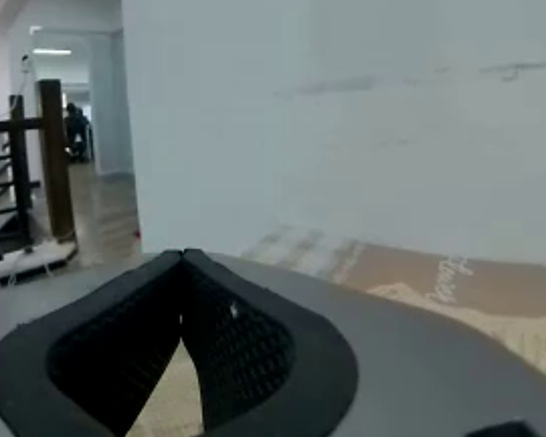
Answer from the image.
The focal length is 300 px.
depth to the spot at pixel column 433, row 102 = 0.46 m.
closer to camera (the spot at pixel column 375, row 251 vs the spot at pixel column 71, row 75) = The spot at pixel column 375, row 251.
depth to the spot at pixel column 94, row 15 = 3.13 m.
